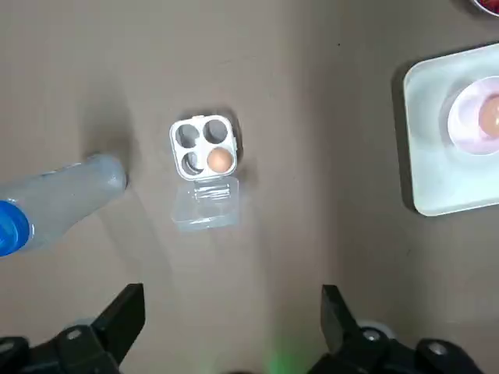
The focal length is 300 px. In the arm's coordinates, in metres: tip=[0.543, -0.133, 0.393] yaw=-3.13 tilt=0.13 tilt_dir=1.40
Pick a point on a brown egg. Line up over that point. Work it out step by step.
Brown egg: pixel (219, 157)
Where the gripper would land: (255, 164)
Offset right in the picture ≈ -0.055 m
Offset up in the picture ≈ 0.019 m
Picture right, in the arm's axes = (cos(yaw), sin(yaw)) = (cos(-3.13), sin(-3.13)) = (-1.000, -0.012)
Picture up, in the arm's axes = (-sin(yaw), cos(yaw)) = (0.012, -1.000)
Move = offset right · picture right + offset up · picture up = -0.055 · (-1.000, -0.012) + 0.019 · (0.012, -1.000) = (0.055, -0.018) m
Target = tip + move = (0.543, -0.133) + (0.055, -0.018) = (0.598, -0.151) m
Length of the move = √(0.055² + (-0.018)²) = 0.058 m
Already lined up (within 0.02 m)? 0.058 ≥ 0.02, so no
